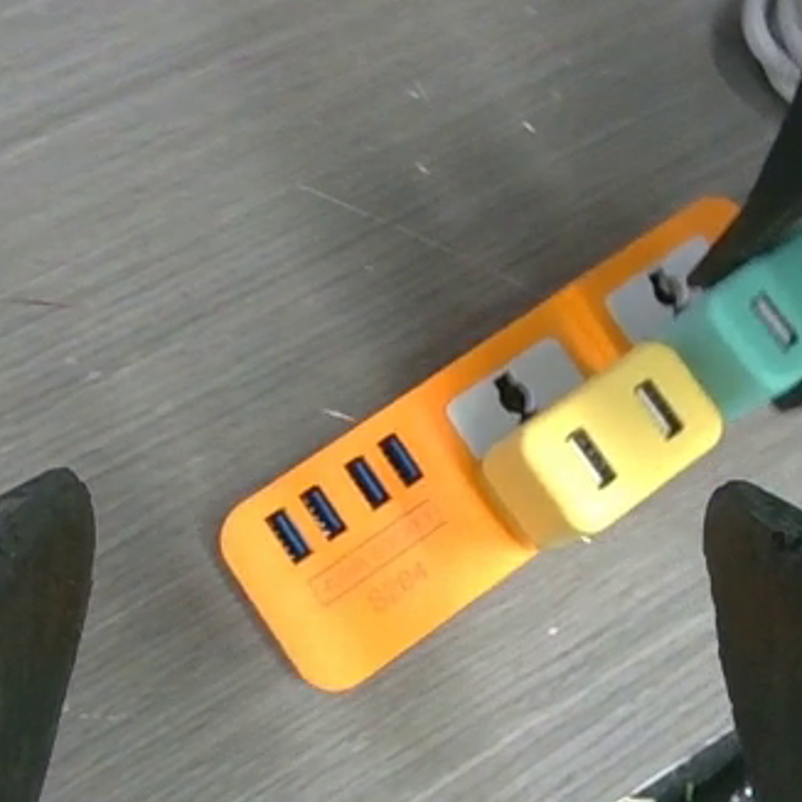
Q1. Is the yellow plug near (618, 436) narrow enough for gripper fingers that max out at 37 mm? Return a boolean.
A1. true

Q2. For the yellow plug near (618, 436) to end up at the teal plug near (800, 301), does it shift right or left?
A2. right

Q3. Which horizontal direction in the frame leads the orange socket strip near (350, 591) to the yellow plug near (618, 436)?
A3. right

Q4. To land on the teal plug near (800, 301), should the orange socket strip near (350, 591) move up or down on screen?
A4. up

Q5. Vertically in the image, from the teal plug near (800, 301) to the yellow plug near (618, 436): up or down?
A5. down

